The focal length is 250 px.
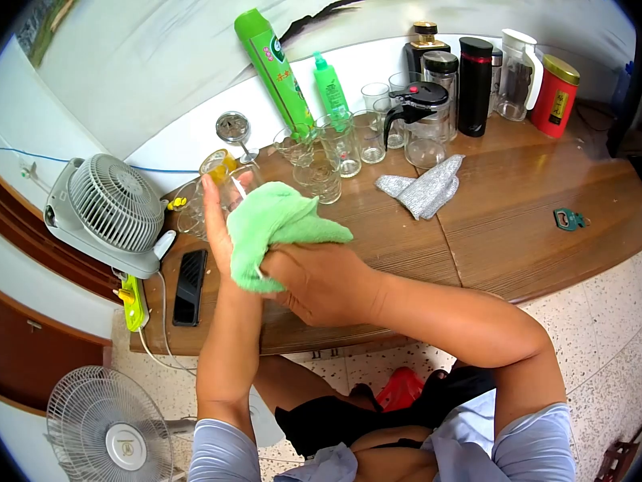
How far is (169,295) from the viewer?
462 mm

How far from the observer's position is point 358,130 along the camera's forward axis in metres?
0.478

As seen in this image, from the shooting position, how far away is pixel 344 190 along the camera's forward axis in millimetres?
475

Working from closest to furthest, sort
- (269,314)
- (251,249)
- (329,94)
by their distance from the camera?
(251,249)
(269,314)
(329,94)

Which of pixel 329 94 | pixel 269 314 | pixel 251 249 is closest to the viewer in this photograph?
pixel 251 249

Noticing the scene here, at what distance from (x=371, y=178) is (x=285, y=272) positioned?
1.005ft

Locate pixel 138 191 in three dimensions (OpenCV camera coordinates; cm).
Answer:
(-43.0, -11.9, 45.4)

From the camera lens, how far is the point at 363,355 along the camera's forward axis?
1.048 m

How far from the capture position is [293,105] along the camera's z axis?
0.460 meters

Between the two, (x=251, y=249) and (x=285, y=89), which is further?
(x=285, y=89)

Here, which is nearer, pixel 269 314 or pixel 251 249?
pixel 251 249

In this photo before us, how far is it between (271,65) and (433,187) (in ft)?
1.208

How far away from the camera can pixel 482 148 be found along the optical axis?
0.407 meters

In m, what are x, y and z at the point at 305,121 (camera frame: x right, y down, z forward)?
(-0.036, -0.262, 0.498)

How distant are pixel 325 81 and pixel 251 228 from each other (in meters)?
0.370

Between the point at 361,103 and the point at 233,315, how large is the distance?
0.525 metres

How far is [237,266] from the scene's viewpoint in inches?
8.55

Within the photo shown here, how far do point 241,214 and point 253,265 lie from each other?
0.055 metres

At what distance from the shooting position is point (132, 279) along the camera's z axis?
49.9cm

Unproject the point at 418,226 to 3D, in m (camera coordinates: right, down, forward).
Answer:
(0.155, -0.024, 0.371)

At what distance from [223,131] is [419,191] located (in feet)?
2.002

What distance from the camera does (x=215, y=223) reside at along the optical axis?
0.256 metres
